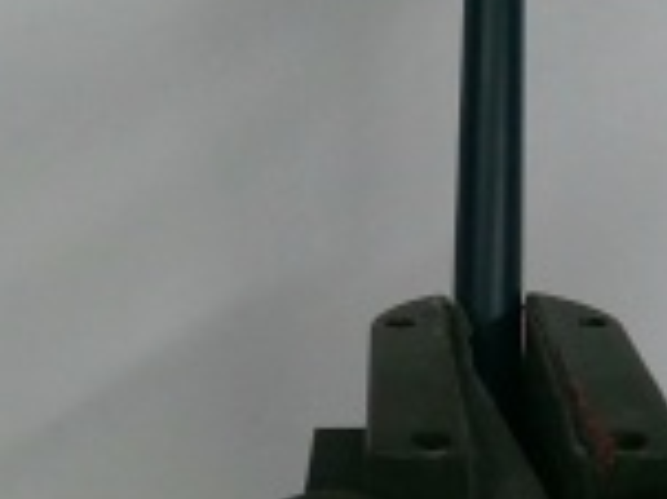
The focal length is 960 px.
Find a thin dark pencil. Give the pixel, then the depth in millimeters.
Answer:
(488,68), 91 millimeters

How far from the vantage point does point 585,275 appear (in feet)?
0.467

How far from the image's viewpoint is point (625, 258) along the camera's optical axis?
142mm

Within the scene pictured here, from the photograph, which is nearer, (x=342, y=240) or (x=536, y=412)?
(x=536, y=412)

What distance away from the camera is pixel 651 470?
0.071 metres

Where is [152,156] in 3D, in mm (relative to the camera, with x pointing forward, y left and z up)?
(152, 28, 14)

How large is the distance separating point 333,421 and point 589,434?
72 millimetres

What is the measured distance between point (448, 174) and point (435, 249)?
12 millimetres

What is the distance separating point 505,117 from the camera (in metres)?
0.091

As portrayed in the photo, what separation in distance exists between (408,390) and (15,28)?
0.104 metres

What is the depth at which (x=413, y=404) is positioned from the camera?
3.15 inches

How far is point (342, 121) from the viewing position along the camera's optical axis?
5.87 inches

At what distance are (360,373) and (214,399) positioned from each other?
0.023 metres

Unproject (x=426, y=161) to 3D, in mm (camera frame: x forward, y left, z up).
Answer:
(147, -14, 13)

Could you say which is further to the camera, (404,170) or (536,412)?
(404,170)

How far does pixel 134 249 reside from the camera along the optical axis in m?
0.150

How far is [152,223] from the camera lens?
0.494 feet
